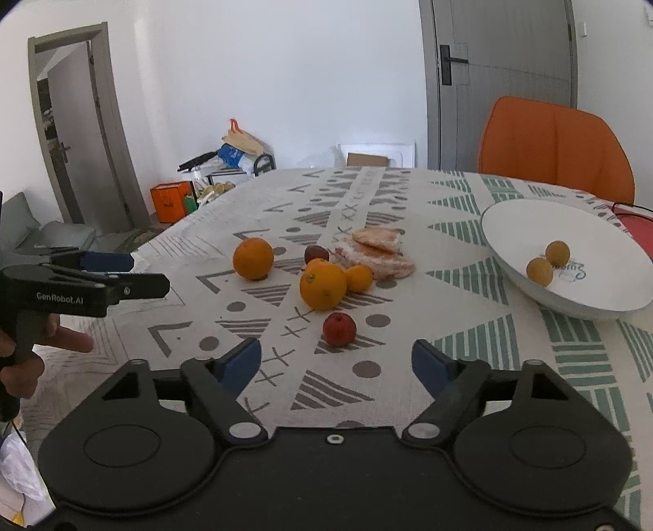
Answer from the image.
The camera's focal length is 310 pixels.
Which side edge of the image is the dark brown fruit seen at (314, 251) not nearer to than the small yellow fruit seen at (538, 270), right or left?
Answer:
Right
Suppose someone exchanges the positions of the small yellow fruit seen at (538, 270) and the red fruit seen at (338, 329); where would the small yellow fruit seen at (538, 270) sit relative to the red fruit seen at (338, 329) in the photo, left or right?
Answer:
Left
